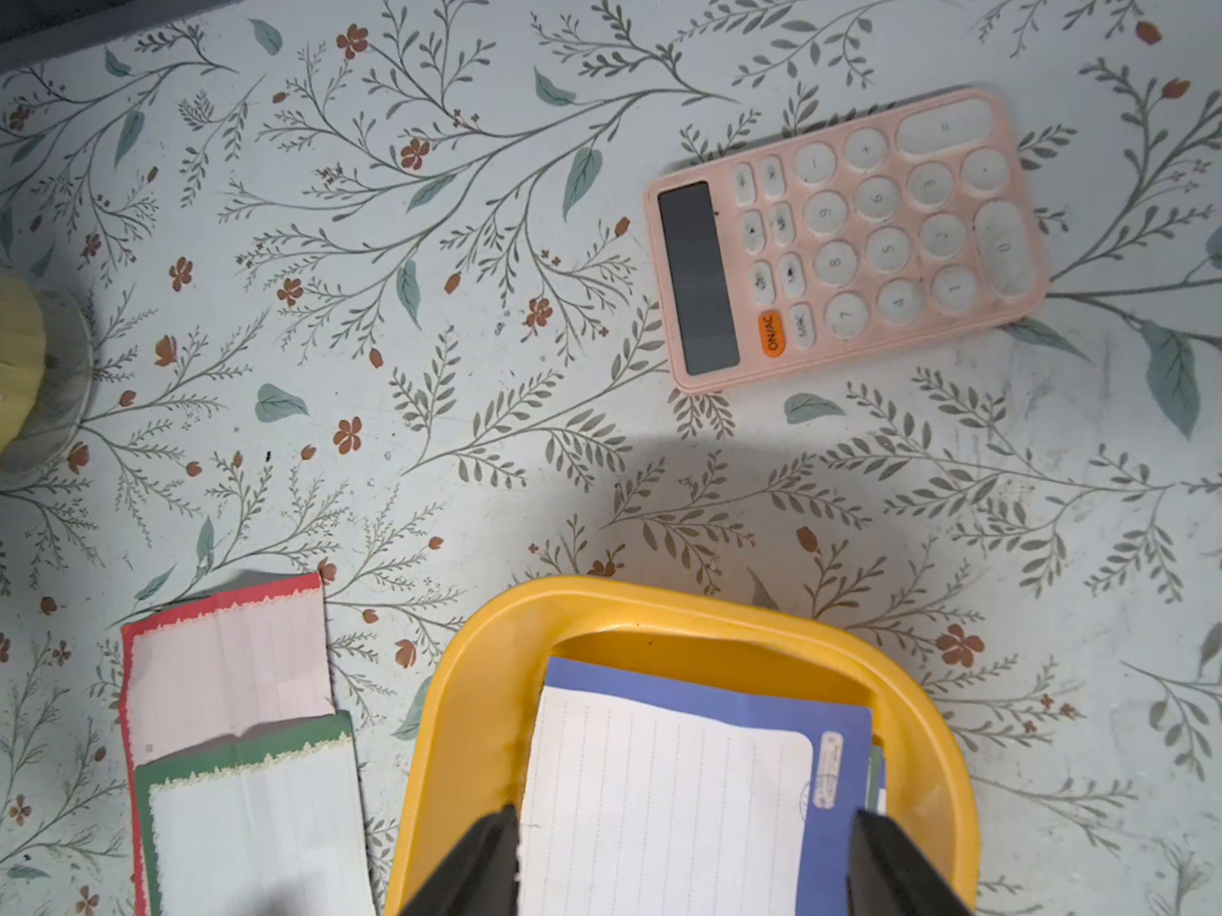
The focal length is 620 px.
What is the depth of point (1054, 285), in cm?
23.0
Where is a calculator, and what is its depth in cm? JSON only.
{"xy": [847, 242], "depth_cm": 23.6}
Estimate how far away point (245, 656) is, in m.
0.285
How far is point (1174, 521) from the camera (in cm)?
21.4
